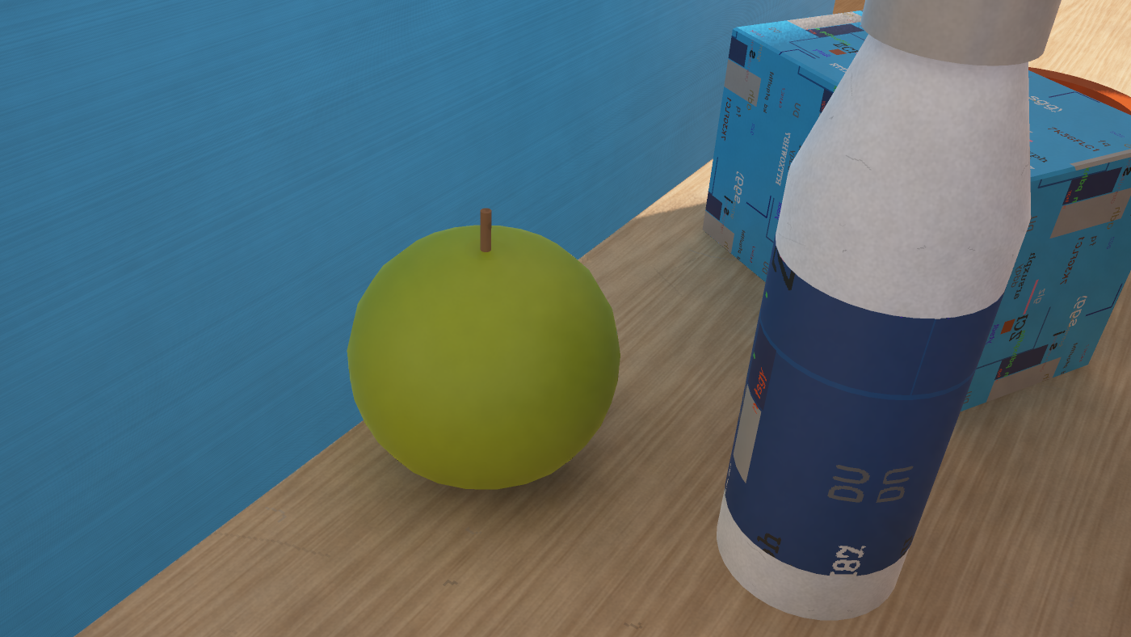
Operator: Give me the depth of the bottle at [880, 300]. Report lengths in cm. Round it.
Robot: 17 cm
Operator: Camera-to-surface at [964, 243] range in cm? Round it.
Robot: 17 cm
Operator: What's the distance to the surface at [37, 44] from the camera position in cm? Round it.
Robot: 49 cm
Operator: Where along the depth axis is the surface at [422, 232], counting from the camera in cm? Round it.
Robot: 82 cm
Operator: What is the distance between the camera and the surface at [703, 182] in cm? Round it.
Robot: 40 cm
Operator: Which is closest to the camera between the surface at [741, 134] and the surface at [845, 333]?
Robot: the surface at [845, 333]
Operator: Need depth of the surface at [843, 238] from the camera. Report lengths in cm. Round it.
Robot: 17 cm
Operator: Any idea how far the bottle at [880, 300] is from the surface at [37, 44] in cm? Round it.
Robot: 47 cm
